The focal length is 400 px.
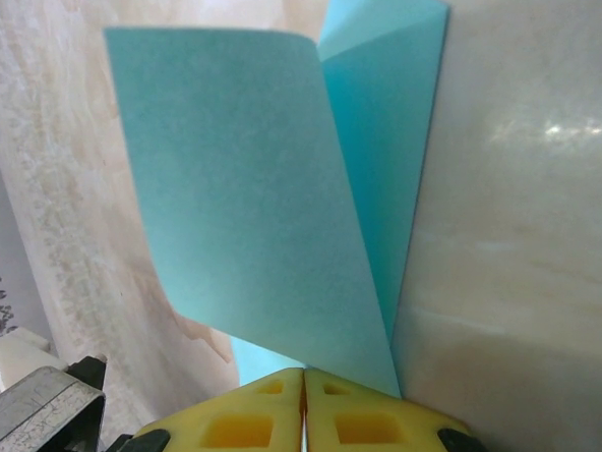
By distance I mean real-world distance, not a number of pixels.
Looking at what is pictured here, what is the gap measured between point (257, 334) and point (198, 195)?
28 mm

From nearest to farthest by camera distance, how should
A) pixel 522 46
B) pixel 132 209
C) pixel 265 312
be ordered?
1. pixel 522 46
2. pixel 265 312
3. pixel 132 209

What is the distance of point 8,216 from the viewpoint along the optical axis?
0.562m

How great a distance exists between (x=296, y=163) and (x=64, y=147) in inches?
8.24

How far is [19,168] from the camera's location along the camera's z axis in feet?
1.218

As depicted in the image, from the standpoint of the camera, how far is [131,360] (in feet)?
0.766

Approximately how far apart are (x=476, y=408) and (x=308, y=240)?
38 mm

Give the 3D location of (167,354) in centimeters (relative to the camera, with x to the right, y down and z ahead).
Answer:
(-6.0, 5.8, 17.8)

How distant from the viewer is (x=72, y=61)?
0.170 metres

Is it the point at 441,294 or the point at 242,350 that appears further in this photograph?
the point at 242,350

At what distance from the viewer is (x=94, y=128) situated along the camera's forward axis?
171 millimetres

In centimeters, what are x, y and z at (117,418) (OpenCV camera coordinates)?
(-15.6, 16.4, 33.3)

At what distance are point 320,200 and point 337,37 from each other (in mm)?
26

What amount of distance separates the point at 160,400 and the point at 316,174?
0.194m

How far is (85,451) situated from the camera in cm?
13.5

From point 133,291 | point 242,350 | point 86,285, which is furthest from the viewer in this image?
point 86,285

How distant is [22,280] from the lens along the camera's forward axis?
58.2cm

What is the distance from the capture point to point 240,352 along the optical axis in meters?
0.117

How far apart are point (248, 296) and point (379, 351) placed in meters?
0.026

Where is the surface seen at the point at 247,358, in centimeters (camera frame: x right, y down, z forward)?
(-1.5, 3.8, 11.3)

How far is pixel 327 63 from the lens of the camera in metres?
0.066

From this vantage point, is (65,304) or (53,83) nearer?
(53,83)
